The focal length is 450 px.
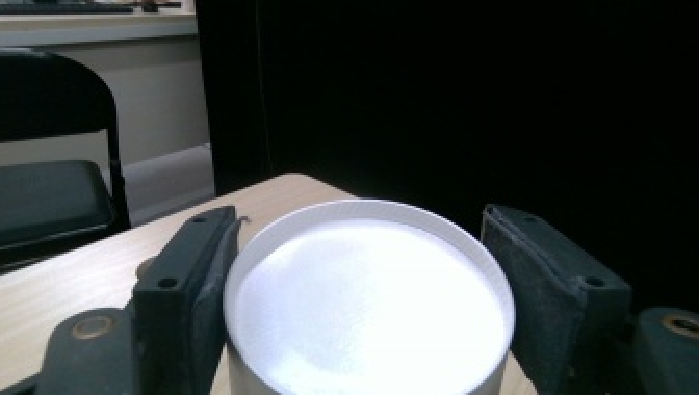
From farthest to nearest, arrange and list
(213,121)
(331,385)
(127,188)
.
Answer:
1. (127,188)
2. (213,121)
3. (331,385)

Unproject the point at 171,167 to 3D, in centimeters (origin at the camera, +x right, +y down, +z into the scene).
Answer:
(-69.8, -11.8, 172.8)

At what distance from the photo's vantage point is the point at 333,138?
1.43m

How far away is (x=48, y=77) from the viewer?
72.3cm

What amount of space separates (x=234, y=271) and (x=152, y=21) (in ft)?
5.25

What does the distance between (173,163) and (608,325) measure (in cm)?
184.2

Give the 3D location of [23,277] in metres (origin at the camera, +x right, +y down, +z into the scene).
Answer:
(-0.285, 0.070, 0.372)

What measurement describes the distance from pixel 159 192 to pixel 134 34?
1.722ft

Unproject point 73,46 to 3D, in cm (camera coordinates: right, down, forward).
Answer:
(-82.1, -45.0, 129.4)

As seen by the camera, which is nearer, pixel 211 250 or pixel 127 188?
pixel 211 250

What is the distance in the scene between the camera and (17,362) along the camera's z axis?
0.956ft

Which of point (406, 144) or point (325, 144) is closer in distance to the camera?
point (406, 144)

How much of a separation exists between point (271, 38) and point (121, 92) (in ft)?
1.73

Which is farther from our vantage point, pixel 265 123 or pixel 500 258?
pixel 265 123

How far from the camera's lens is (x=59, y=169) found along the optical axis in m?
1.08

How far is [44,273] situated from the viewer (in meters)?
0.38

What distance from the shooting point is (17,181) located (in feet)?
3.29

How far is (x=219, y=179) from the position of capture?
1.51 m

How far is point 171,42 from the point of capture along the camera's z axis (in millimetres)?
1521

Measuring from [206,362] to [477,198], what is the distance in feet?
3.75

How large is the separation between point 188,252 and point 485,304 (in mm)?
53

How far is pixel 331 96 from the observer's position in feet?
4.59

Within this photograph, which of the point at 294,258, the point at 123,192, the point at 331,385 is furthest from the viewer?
the point at 123,192
